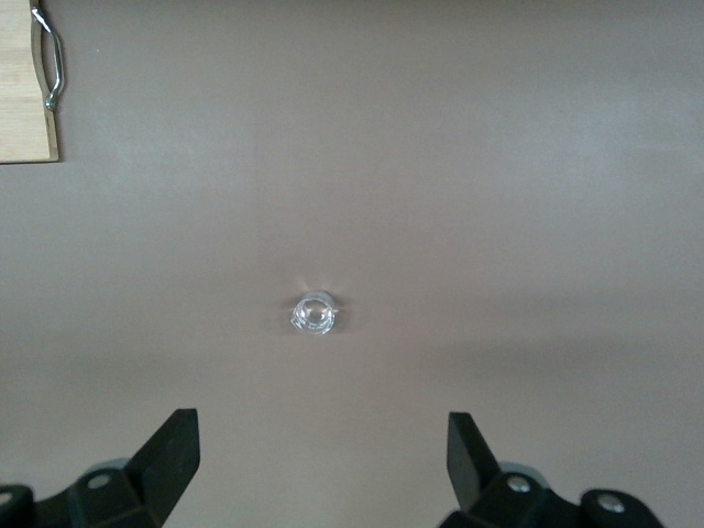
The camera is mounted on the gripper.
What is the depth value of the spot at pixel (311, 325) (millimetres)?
547
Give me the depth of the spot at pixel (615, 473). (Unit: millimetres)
602
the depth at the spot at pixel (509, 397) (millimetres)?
586
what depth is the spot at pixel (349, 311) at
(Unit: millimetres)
569
